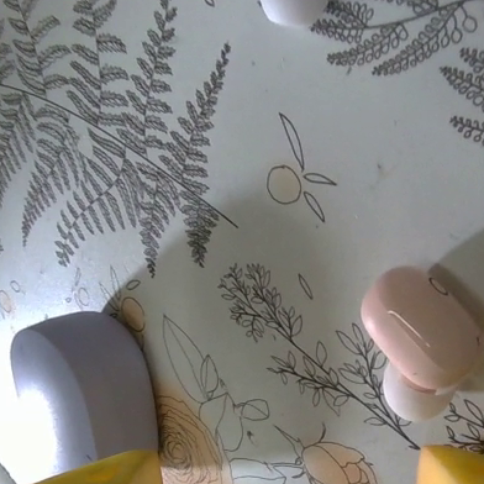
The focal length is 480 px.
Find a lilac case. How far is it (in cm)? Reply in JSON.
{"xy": [89, 387], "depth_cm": 12.6}
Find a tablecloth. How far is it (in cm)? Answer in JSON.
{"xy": [256, 140], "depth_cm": 10.0}
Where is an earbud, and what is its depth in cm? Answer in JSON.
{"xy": [425, 327], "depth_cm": 8.0}
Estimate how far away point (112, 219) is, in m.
0.14
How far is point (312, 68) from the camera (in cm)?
8.9
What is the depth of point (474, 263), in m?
0.08
